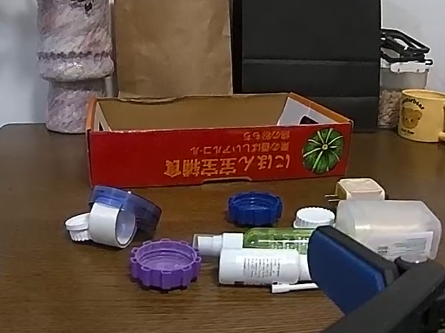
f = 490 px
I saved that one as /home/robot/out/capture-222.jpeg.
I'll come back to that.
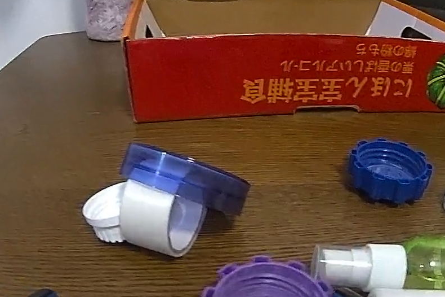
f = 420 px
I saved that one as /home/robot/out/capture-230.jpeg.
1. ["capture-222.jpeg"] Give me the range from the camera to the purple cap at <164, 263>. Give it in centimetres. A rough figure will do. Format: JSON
{"value_cm": 36}
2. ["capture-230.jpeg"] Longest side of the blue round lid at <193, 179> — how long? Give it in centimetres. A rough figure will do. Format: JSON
{"value_cm": 6}
